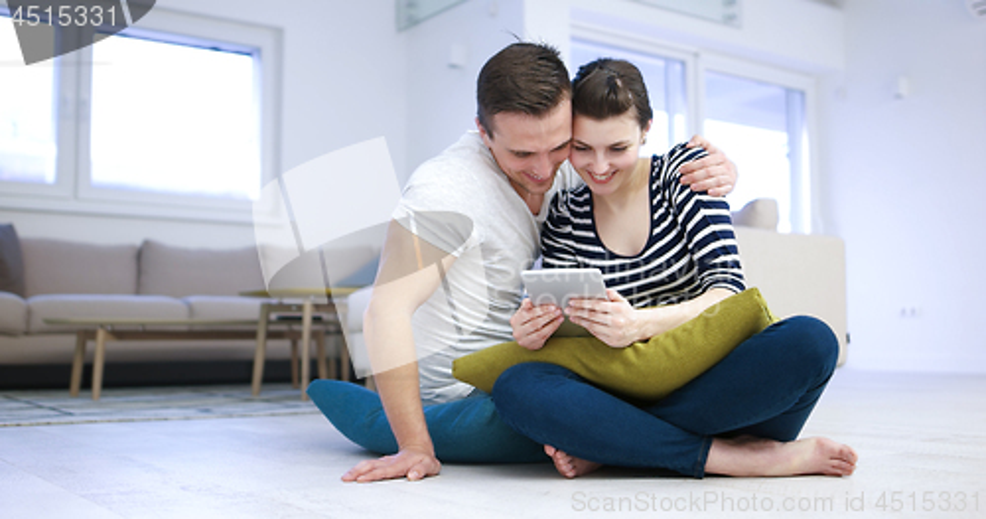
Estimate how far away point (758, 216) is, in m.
3.595
